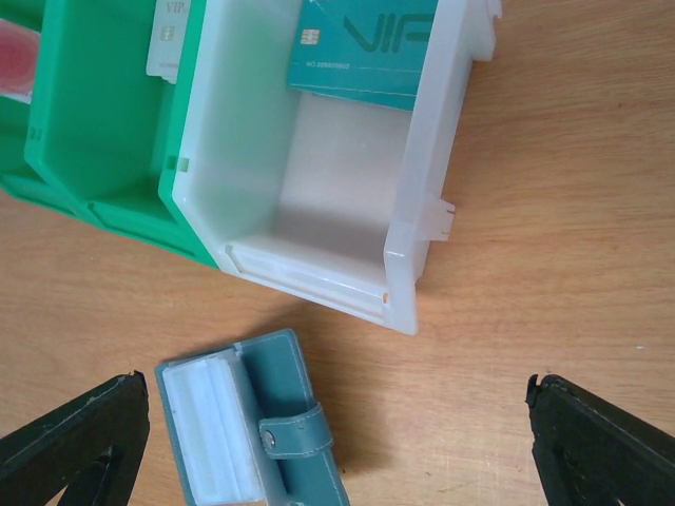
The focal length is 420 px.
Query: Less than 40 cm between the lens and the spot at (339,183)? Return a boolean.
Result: true
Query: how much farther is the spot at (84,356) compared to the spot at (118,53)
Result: About 8.4 cm.
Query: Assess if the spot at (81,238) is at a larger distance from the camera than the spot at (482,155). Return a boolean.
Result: true
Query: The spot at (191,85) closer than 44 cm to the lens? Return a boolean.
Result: true
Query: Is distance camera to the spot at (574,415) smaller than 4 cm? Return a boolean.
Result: false
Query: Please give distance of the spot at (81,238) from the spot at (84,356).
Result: I'd say 10.2 cm.
